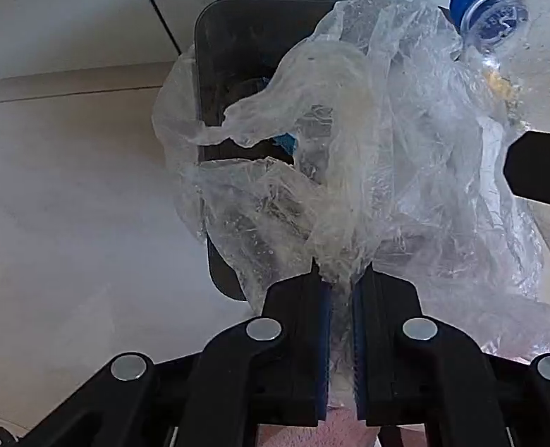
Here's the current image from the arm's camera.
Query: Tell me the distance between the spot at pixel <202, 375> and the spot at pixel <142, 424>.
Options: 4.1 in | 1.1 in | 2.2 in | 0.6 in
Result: 0.6 in
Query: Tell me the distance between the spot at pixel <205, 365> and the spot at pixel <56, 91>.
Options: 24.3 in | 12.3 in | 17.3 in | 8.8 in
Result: 24.3 in
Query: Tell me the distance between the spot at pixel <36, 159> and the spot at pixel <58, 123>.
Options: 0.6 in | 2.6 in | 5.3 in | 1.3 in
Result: 2.6 in
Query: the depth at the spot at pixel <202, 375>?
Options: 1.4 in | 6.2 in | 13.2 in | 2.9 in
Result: 2.9 in
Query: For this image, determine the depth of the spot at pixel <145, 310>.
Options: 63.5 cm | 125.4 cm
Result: 63.5 cm
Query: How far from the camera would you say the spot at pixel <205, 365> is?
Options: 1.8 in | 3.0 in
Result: 3.0 in
